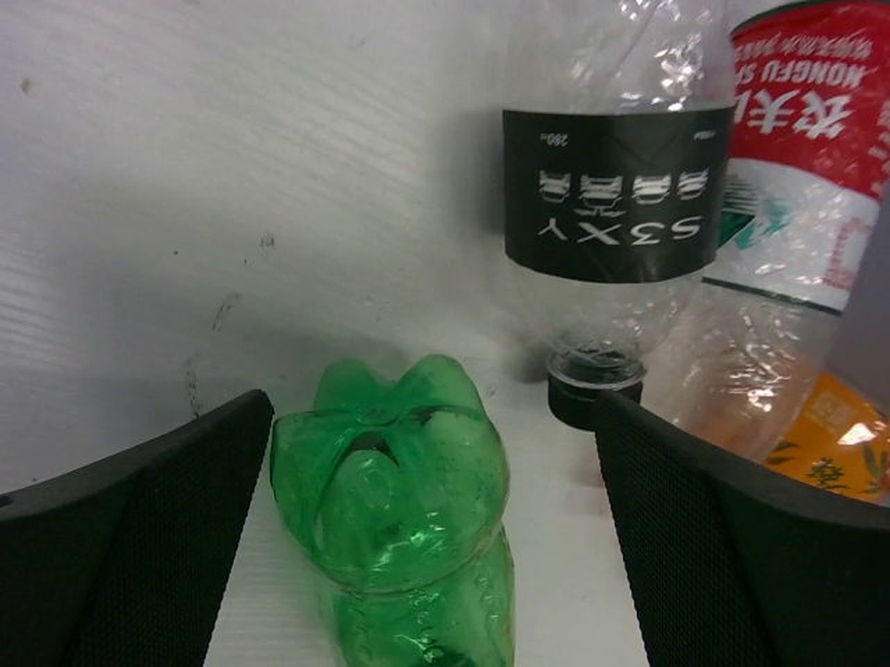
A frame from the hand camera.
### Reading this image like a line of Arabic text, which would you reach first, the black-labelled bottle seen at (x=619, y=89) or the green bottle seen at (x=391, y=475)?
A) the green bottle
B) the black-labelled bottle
B

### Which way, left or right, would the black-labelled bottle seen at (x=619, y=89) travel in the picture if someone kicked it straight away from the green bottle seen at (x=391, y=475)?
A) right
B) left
A

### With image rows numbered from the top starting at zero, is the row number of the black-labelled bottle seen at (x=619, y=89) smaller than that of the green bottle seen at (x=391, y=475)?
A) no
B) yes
B

